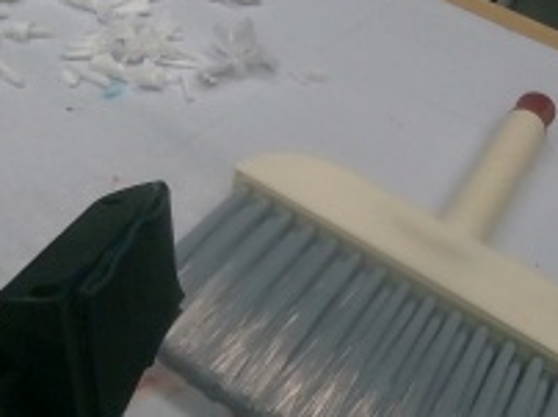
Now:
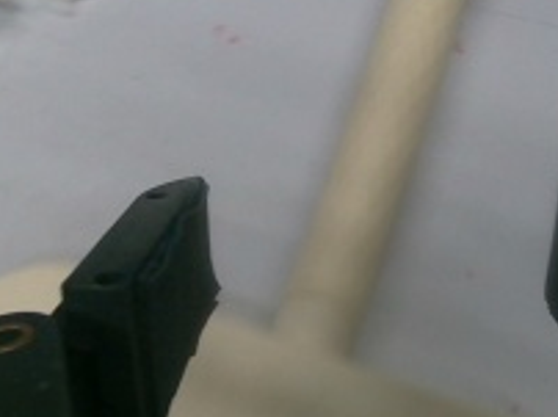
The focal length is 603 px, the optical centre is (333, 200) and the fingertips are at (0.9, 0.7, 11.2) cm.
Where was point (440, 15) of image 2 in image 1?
[530, 141]
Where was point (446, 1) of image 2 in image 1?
[535, 136]
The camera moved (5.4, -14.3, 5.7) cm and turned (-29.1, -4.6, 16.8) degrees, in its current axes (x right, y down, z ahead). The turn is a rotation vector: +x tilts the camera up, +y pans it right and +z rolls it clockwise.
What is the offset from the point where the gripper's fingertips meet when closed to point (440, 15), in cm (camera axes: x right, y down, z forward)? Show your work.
In image 1: (530, 141)
Lens distortion: small
Without the rotation = (530, 141) rotated by (29.1, 4.6, -16.8) degrees = (555, -308)
Parallax in y = -308 - 15 = -323 px
Pixels from centre = -308 - 200 = -508 px
Depth = (focal length * move down - pixels from centre * move ahead) / parallax = (603 * (-14.3) - (-508) * 5.7) / (-323) = (-8622.9 - (-2895.6)) / (-323) = -5727.3 / (-323) = 17.7 cm
Right of the camera = (x - centre x) * depth / focal length = (440 - 333) * 17.7 / 603 = 3.1 cm
Down from the camera = (y - centre y) * depth / focal length = (15 - 200) * 17.7 / 603 = -5.4 cm
Offset = (right, down, depth) - fingertips = (3.1, -5.4, 17.7) - (0.9, 0.7, 11.2) = (2.2, -6.1, 6.5) cm
Between the fingers? no
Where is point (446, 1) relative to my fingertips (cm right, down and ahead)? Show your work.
In image 1: (535, 136)
Lens distortion: small
Without the rotation = (535, 136) rotated by (29.1, 4.6, -16.8) degrees = (561, -319)
Parallax in y = -319 - 1 = -320 px
Pixels from centre = -319 - 200 = -519 px
Depth = (focal length * move down - pixels from centre * move ahead) / parallax = (603 * (-14.3) - (-519) * 5.7) / (-320) = (-8622.9 - (-2958.3)) / (-320) = -5664.6 / (-320) = 17.7 cm
Right of the camera = (x - centre x) * depth / focal length = (446 - 333) * 17.7 / 603 = 3.3 cm
Down from the camera = (y - centre y) * depth / focal length = (1 - 200) * 17.7 / 603 = -5.8 cm
Offset = (right, down, depth) - fingertips = (3.3, -5.8, 17.7) - (0.9, 0.7, 11.2) = (2.4, -6.5, 6.5) cm
Between the fingers? no
